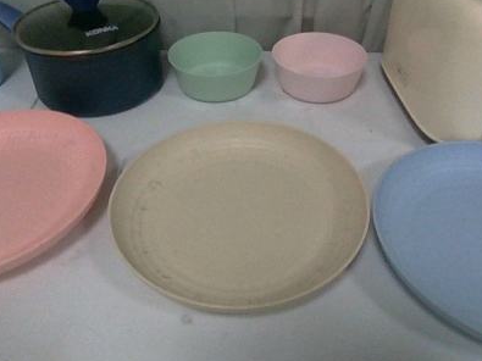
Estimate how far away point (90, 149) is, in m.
0.493
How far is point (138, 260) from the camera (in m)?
0.378
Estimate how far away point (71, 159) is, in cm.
49.8
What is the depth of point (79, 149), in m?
0.503
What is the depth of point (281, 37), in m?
0.672
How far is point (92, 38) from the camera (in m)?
0.550
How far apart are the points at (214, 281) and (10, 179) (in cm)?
23.7
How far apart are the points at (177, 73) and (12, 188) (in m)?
0.232
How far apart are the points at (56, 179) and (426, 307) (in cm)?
36.6
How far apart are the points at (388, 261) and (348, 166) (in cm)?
10.8
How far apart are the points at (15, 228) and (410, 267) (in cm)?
34.2
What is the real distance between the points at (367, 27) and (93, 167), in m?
0.408
